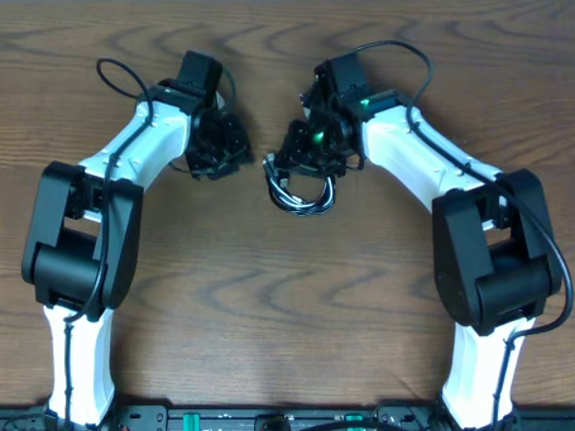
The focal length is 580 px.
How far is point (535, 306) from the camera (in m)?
0.52
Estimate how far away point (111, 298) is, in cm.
53.1
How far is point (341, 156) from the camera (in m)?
0.81
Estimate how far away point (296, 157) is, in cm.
82.6
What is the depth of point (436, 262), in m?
0.55
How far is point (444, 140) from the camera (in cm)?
59.0
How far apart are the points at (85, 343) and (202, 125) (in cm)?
30.2
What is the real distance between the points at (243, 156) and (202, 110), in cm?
16.6
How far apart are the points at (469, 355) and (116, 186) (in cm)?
39.6
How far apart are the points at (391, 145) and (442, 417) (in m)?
0.35
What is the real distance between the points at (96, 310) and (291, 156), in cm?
39.2
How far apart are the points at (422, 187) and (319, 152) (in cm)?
25.1
